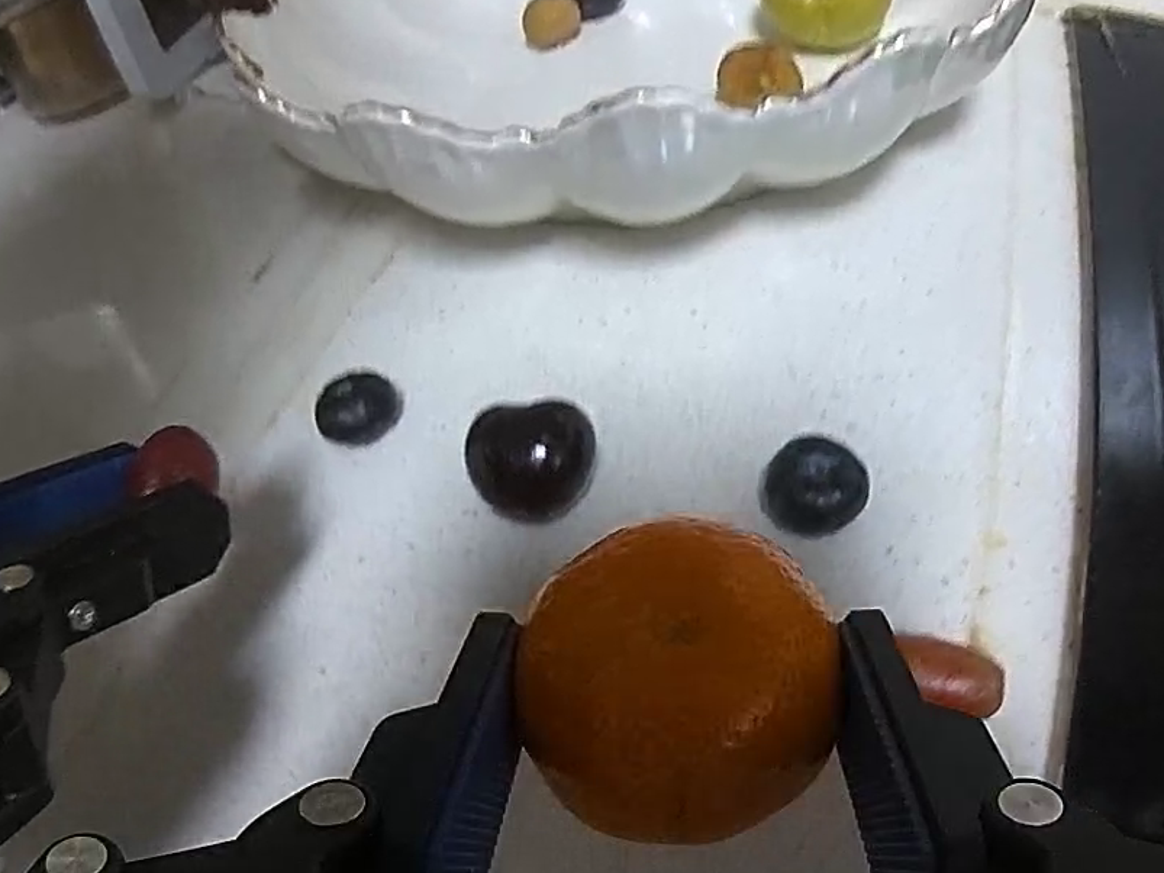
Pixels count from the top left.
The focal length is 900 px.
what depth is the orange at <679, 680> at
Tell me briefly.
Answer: The distance between the lens and the orange at <679, 680> is 101 millimeters.
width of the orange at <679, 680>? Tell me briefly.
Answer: Width-wise, the orange at <679, 680> comes in at 41 millimeters.
